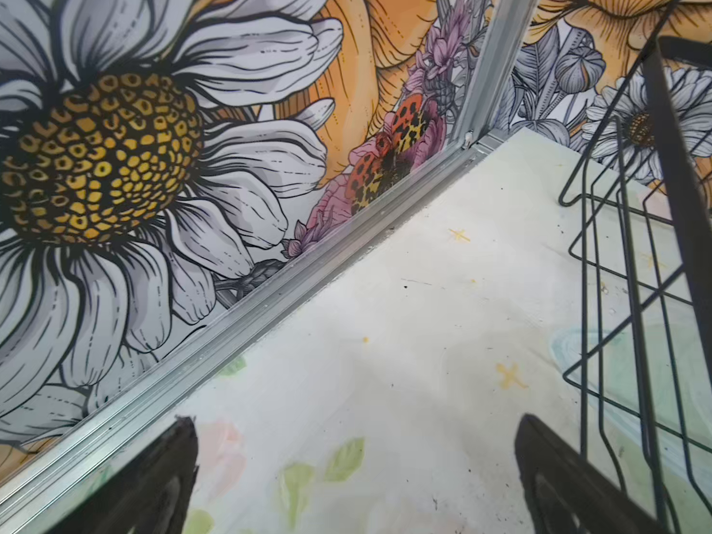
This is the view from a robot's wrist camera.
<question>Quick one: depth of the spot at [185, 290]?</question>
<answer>262 mm.</answer>
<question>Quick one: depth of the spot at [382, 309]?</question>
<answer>276 mm.</answer>
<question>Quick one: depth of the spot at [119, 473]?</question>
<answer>68 mm.</answer>
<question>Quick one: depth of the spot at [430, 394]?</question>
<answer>238 mm.</answer>
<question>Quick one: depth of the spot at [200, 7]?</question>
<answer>159 mm.</answer>
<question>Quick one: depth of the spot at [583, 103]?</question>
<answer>400 mm.</answer>
